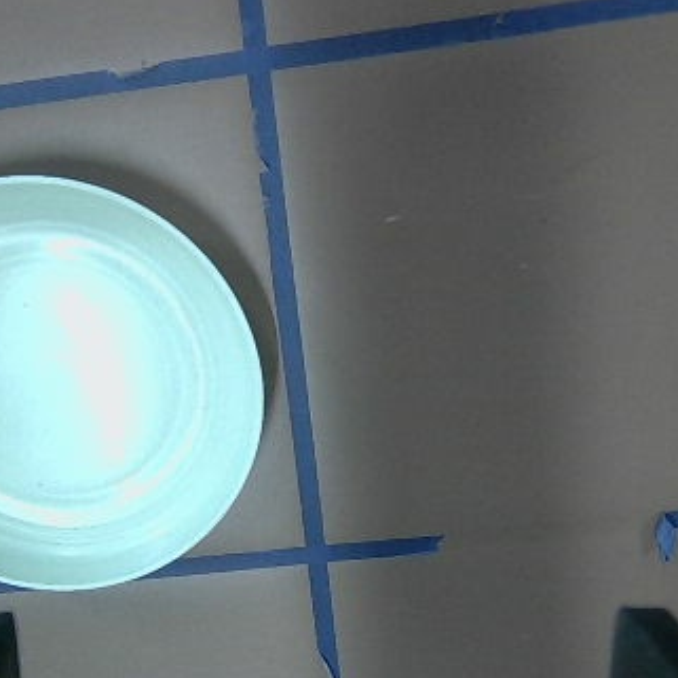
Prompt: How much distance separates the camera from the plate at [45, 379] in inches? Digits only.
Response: 18.1

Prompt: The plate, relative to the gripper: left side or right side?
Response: left

